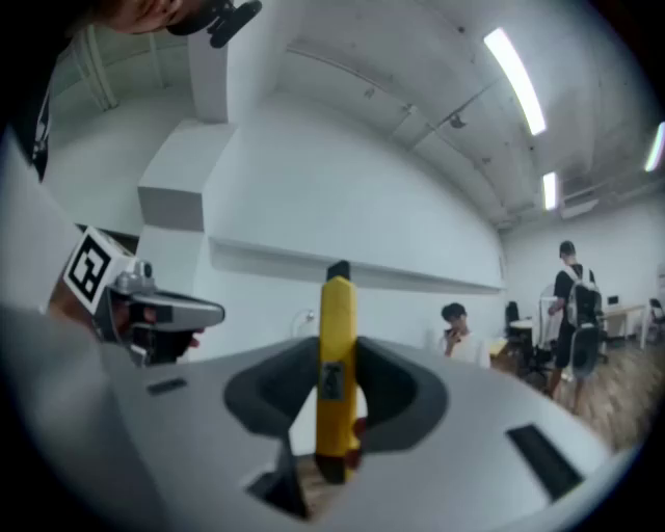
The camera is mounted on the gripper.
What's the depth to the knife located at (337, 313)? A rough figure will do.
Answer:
12 centimetres
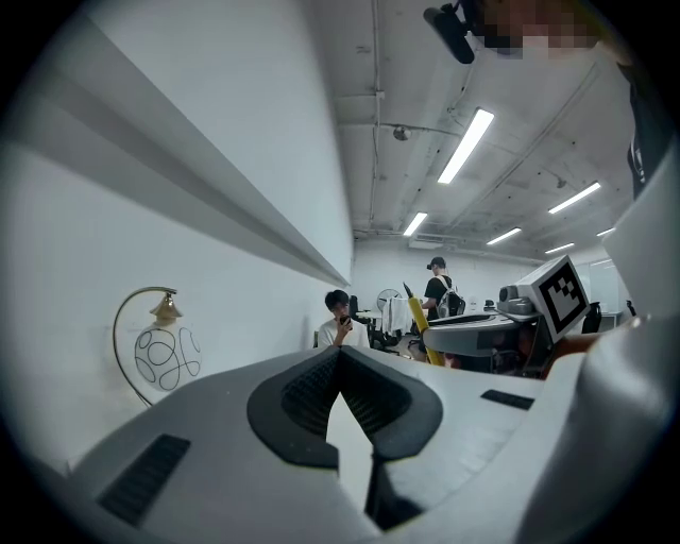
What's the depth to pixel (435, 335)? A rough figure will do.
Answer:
16 centimetres
